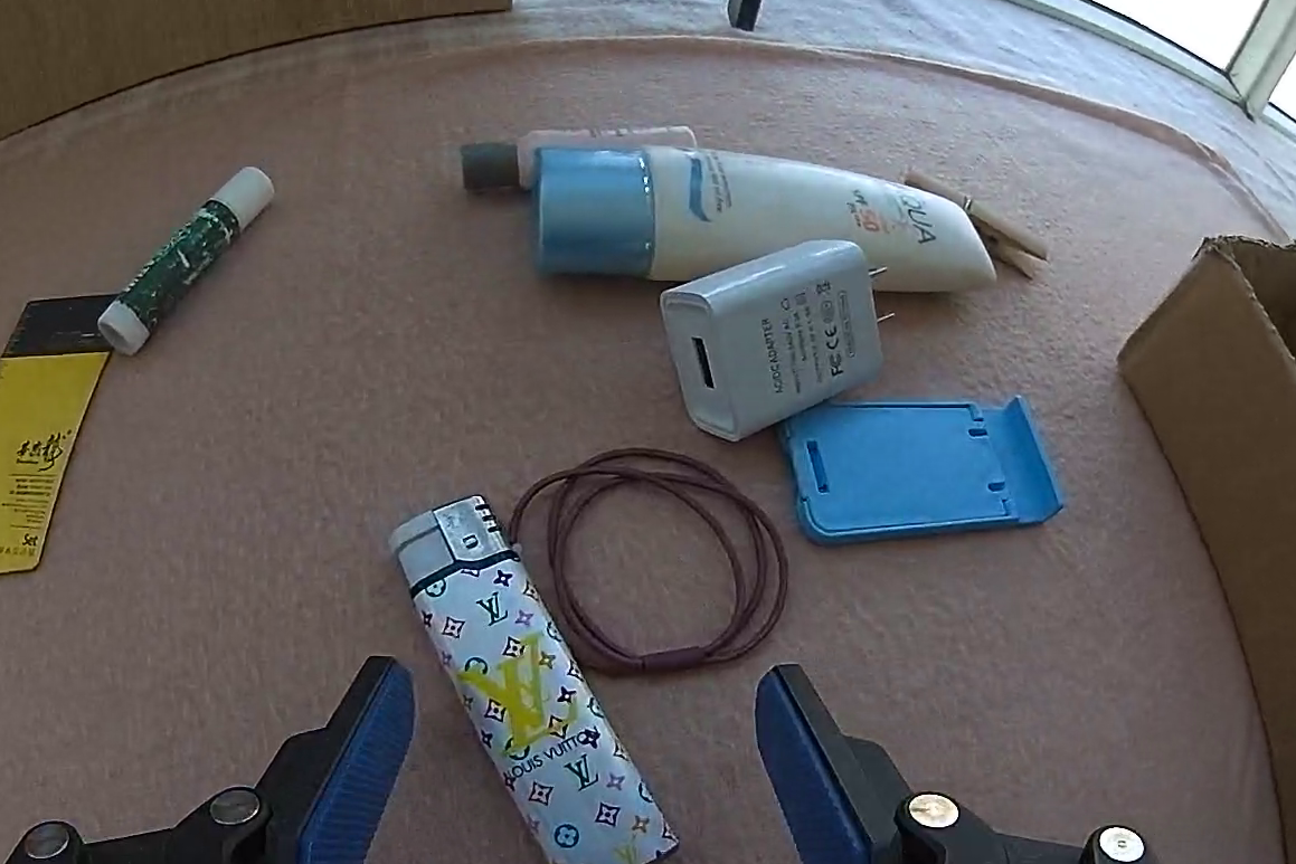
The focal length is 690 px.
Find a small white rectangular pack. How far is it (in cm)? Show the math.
Pixel: (777, 333)
Opposite edges: (752, 260), (802, 410)
Size in the image = sqrt((802 - 752)^2 + (410 - 260)^2) = 158 px
Real size: about 3.6 cm
Distance from the camera = focal length * real size / size in the image = 690 * 3.6 / 158 = 15.7 cm
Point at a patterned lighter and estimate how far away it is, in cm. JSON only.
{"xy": [584, 803], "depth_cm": 11.5}
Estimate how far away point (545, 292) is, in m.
0.18
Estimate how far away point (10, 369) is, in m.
0.16
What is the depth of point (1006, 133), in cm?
25.9
